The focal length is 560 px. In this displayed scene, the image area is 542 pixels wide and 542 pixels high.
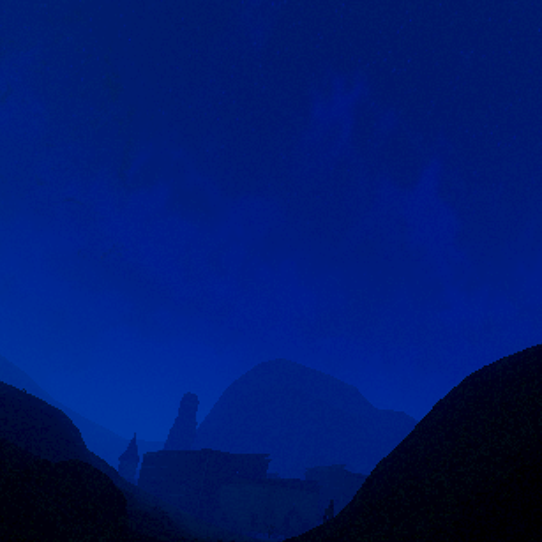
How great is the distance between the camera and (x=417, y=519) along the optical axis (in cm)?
1885

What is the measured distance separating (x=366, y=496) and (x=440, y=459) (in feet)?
14.4

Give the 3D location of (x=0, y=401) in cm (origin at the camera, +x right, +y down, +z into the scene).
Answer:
(-2019, 1014, 4713)

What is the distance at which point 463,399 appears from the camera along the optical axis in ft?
90.0

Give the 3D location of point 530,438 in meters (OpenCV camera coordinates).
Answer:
(8.87, 5.70, 17.76)

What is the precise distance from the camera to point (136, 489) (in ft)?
210

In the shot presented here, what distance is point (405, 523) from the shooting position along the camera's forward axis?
63.4ft

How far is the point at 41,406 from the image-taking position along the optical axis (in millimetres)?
50377

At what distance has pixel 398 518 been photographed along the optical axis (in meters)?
20.6

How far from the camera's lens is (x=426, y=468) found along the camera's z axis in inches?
928

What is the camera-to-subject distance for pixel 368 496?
25407mm

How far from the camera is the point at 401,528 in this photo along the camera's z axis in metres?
18.8

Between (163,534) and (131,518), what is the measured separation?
3163 millimetres

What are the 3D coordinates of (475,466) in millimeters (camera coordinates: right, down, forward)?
(7713, 7376, 19874)

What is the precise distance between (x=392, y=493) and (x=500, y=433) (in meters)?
5.71
